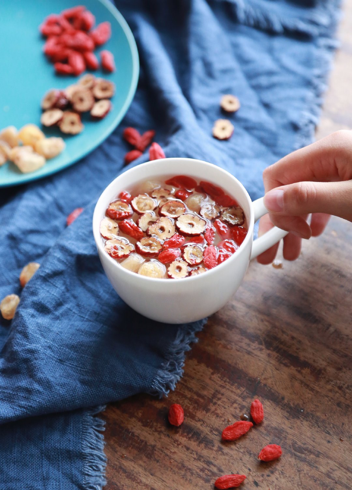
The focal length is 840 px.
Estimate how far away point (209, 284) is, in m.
0.506
